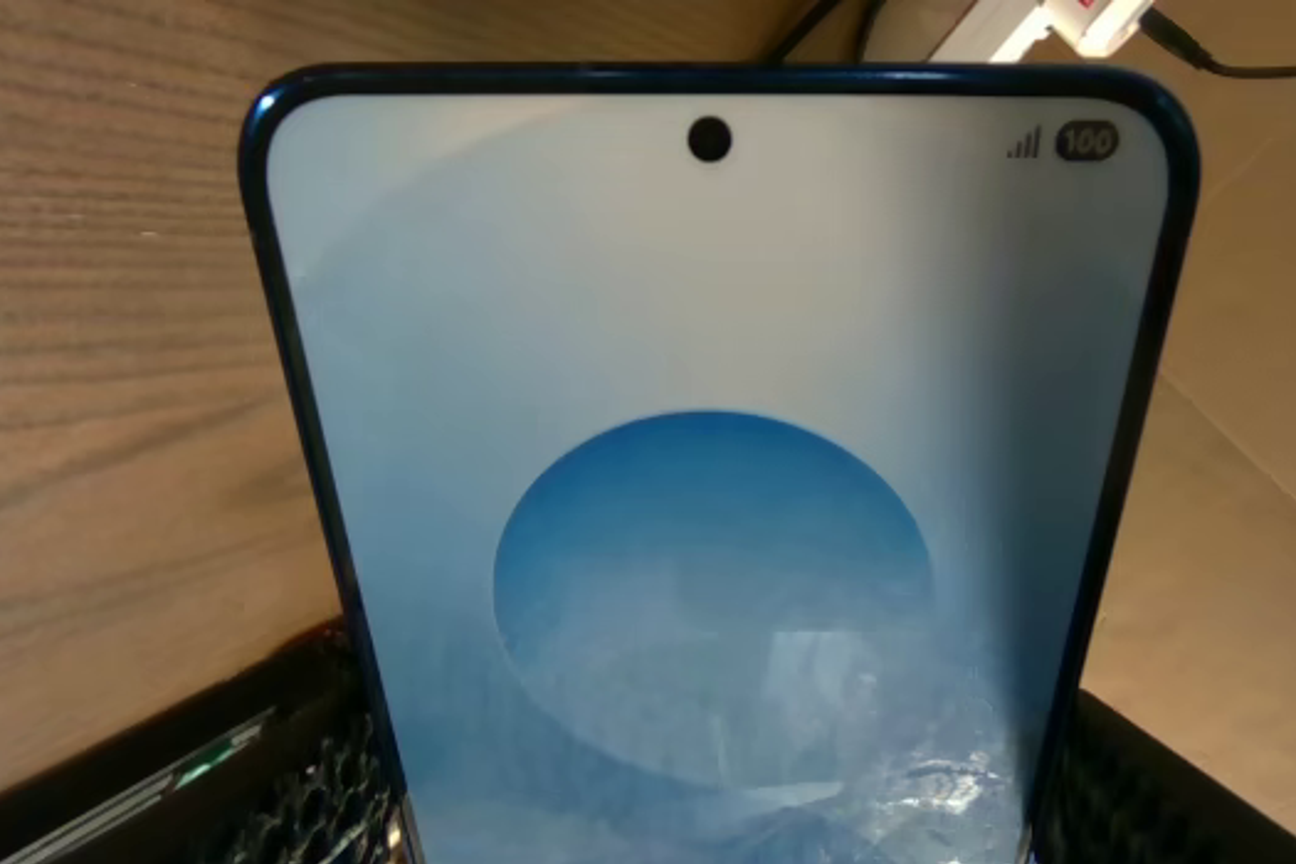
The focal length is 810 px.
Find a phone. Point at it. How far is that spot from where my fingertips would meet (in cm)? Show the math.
Where the fingertips would meet: at (716, 729), depth ≈ 9.5 cm
Phone: at (722, 319), depth ≈ 6.7 cm
Forward = object depth - fingertip depth = 6.7 - 9.5 = -2.8 cm
Right of the fingertips ≈ 0.1 cm
Down from the fingertips ≈ -4.4 cm
Total distance = sqrt(forward^2 + right^2 + down^2) = sqrt((-2.8)^2 + 0.1^2 + (-4.4)^2) = 5.2 cm
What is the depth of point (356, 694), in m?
0.086
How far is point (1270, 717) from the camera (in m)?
0.796
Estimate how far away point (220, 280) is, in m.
0.167
